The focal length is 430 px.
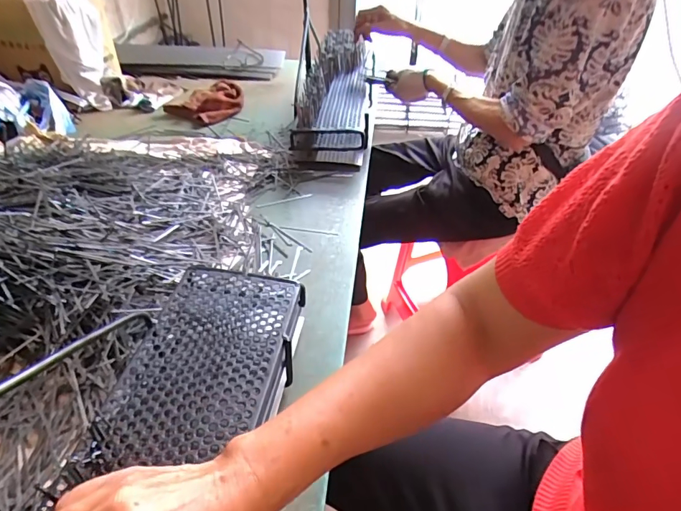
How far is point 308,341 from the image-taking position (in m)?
0.565

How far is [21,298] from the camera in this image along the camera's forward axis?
545 millimetres

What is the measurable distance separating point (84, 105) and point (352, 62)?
2.489 feet

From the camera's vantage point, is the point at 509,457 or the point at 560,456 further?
the point at 509,457

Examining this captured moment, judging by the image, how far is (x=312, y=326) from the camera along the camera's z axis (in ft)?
1.909

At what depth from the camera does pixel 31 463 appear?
16.93 inches

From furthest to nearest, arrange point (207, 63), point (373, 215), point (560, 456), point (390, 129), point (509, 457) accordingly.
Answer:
point (390, 129) > point (207, 63) > point (373, 215) > point (509, 457) > point (560, 456)

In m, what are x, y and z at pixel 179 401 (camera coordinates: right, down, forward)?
(-0.147, 0.133, 0.390)

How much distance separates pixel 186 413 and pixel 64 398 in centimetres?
20.6

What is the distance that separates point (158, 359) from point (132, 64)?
4.318 feet

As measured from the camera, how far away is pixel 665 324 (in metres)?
0.241

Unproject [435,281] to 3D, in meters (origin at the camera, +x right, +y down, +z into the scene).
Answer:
(0.324, 0.090, 1.503)

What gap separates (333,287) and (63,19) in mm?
1019

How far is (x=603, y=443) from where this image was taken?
0.934 ft

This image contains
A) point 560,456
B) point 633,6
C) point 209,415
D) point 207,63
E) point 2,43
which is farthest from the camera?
point 207,63

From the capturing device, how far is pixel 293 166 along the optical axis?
0.925 m

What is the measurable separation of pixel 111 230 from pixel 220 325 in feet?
1.044

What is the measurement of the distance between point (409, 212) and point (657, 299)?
0.702 metres

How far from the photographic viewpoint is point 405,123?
8.758ft

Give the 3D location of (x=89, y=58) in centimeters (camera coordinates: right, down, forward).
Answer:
(-67.6, -53.0, 114.5)

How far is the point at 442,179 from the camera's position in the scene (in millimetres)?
980

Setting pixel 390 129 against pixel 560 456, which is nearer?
pixel 560 456

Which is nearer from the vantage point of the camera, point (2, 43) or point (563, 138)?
point (563, 138)
